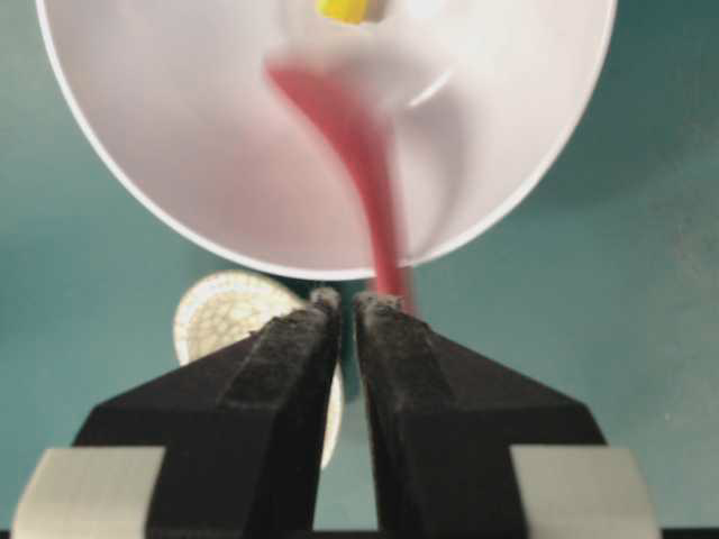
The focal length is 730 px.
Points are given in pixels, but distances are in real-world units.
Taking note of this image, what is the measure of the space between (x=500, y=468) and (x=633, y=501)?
13mm

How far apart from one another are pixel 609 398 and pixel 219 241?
0.530 feet

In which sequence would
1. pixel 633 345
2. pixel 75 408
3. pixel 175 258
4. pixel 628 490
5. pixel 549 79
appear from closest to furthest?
pixel 628 490 → pixel 549 79 → pixel 633 345 → pixel 175 258 → pixel 75 408

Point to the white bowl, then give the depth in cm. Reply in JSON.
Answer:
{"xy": [170, 147], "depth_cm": 22.4}

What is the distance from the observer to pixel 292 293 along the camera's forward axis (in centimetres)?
26.8

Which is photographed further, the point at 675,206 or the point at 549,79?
the point at 675,206

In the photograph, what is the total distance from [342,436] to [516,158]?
171 mm

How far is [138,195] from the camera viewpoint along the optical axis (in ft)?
0.705

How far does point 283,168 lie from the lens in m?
0.235

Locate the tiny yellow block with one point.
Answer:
[343, 10]

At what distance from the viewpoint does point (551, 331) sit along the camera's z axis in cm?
27.6

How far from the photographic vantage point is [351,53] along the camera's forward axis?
234mm

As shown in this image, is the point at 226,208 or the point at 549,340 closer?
the point at 226,208

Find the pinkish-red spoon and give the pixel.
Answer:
[349, 135]

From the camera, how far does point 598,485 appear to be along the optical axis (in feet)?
0.243

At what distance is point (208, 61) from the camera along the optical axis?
233 mm

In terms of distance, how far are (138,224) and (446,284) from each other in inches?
5.18

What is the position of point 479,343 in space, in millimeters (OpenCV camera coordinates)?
(49, 25, 287)

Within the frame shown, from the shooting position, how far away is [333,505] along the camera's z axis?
1.118ft

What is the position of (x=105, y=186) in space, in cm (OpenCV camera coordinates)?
(-10.4, -3.9, 30.4)
